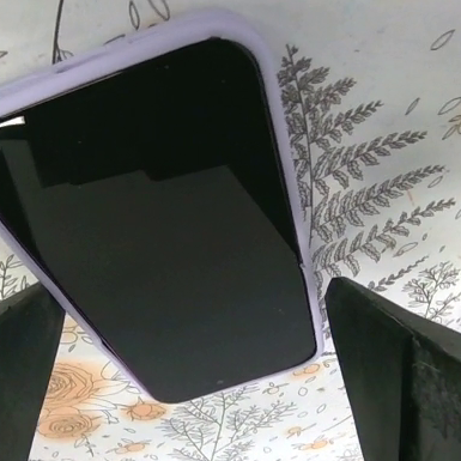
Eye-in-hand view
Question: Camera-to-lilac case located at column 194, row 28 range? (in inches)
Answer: 3.7 inches

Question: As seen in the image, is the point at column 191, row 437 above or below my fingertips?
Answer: below

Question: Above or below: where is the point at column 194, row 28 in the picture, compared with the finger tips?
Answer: above

